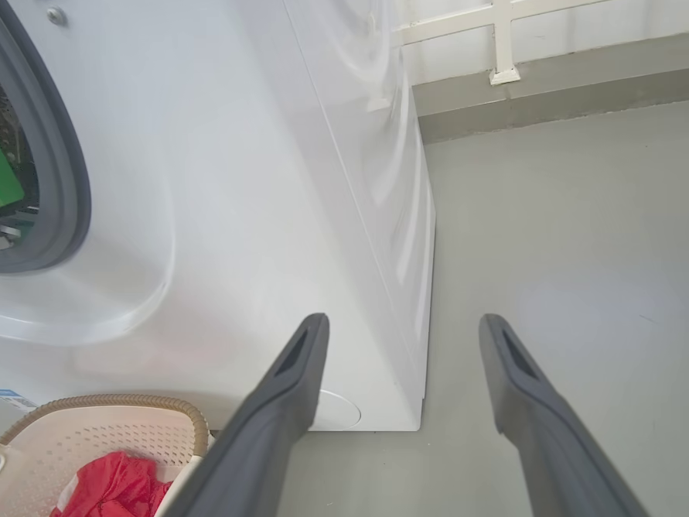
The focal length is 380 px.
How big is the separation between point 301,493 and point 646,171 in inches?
26.84

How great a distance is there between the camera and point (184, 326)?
0.308 meters

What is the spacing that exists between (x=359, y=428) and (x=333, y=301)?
0.681 ft

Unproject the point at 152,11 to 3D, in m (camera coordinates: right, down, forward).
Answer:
(-0.074, -0.095, 0.154)

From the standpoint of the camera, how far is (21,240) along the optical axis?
30.3 centimetres

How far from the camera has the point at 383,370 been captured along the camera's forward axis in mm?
300

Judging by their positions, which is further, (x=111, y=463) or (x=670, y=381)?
(x=111, y=463)

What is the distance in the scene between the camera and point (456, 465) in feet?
1.196

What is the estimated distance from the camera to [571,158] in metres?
0.651

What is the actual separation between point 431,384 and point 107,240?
0.346 meters

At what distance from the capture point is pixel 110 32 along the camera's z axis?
165 millimetres

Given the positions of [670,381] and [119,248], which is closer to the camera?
[119,248]

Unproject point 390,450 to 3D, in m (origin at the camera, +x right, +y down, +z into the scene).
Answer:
(0.049, 0.204, 0.399)

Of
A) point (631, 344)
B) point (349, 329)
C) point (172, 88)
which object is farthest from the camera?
point (631, 344)

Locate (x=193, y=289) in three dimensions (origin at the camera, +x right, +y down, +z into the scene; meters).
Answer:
(-0.102, 0.022, 0.273)

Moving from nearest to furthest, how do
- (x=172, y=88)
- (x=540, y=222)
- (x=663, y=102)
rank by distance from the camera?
(x=172, y=88) → (x=540, y=222) → (x=663, y=102)

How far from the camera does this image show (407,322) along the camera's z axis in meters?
0.362

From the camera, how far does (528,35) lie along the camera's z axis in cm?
81.1

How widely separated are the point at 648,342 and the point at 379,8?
45.0cm

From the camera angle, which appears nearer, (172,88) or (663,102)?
(172,88)

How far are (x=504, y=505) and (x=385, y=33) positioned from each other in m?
0.463

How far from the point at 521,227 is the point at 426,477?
1.280 feet

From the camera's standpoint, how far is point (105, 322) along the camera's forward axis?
13.92 inches
